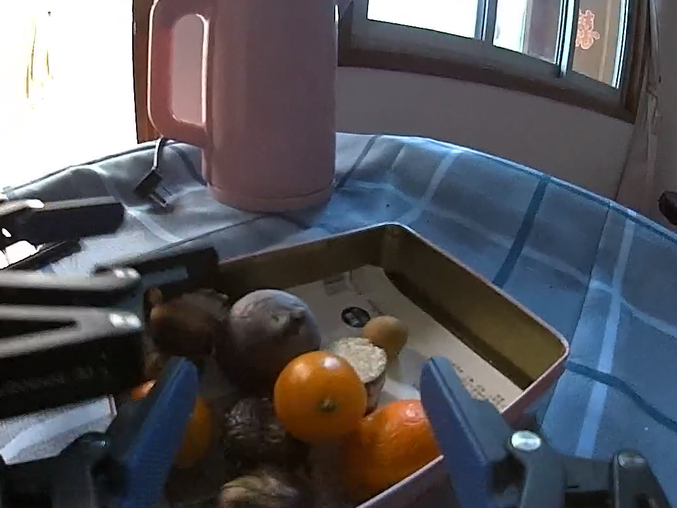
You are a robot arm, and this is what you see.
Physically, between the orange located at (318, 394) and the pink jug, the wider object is the pink jug.
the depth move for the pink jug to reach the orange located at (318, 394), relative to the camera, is closer
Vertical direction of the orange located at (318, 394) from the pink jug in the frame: down
